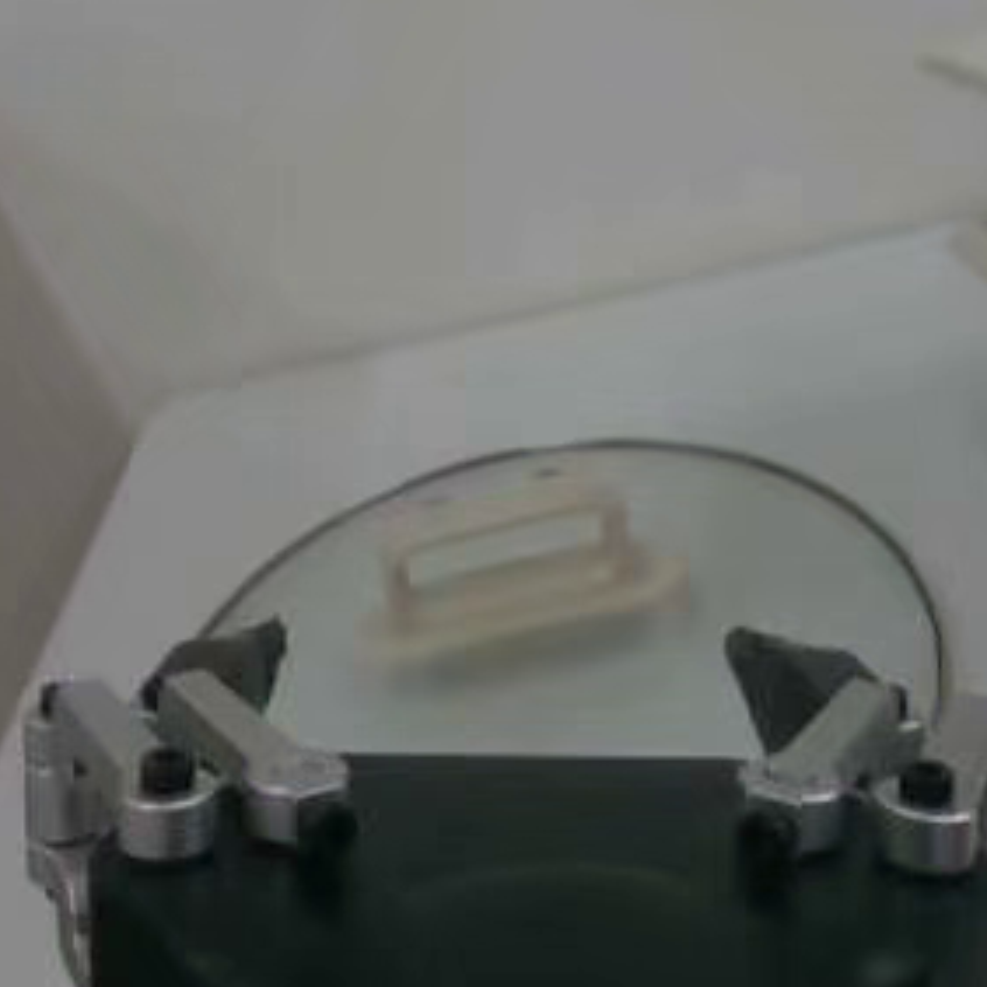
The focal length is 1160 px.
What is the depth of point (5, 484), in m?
0.722
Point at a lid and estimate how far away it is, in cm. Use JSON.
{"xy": [509, 607], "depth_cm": 39.8}
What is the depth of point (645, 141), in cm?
64.8
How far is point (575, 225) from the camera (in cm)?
66.6
